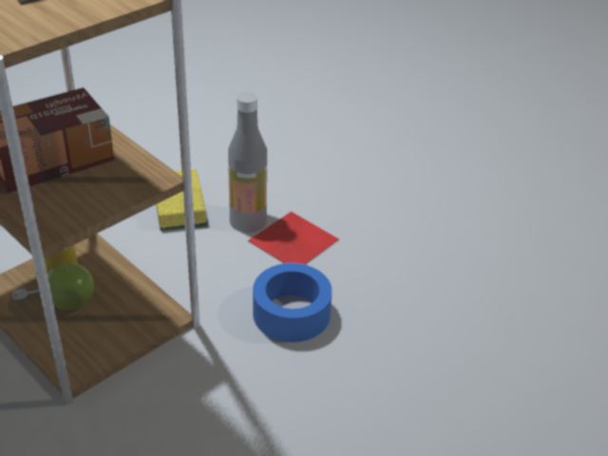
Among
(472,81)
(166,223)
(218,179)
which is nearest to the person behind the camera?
(166,223)

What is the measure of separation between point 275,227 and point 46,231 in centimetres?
48.0

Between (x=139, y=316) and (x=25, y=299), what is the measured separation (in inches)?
6.59

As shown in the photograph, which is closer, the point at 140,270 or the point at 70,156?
the point at 70,156

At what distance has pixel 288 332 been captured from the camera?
1197 millimetres

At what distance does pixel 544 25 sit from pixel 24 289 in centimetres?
133.0

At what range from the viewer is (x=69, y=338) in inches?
46.56

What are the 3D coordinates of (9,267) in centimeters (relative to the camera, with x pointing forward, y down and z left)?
(130.8, 5.9, 44.1)

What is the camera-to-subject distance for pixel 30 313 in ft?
3.994

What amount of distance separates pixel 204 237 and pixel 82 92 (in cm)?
35.9

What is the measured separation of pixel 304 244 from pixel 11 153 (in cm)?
58.8

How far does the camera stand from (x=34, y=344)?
117.3cm

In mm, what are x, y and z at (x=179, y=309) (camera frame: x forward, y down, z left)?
(1233, 115, 176)

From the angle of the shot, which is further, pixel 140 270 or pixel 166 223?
pixel 166 223

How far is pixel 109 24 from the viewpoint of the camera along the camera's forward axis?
34.52 inches

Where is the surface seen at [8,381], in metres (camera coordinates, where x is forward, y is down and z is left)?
(1.139, 0.200, 0.386)

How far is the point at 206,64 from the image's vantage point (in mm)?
1805

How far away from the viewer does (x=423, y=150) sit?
1.587 metres

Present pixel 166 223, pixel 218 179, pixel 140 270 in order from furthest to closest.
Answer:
pixel 218 179 → pixel 166 223 → pixel 140 270

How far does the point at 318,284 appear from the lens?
4.044 feet

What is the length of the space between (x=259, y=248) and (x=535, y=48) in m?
0.898

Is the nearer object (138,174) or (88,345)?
(138,174)

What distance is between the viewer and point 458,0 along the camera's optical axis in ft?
6.840
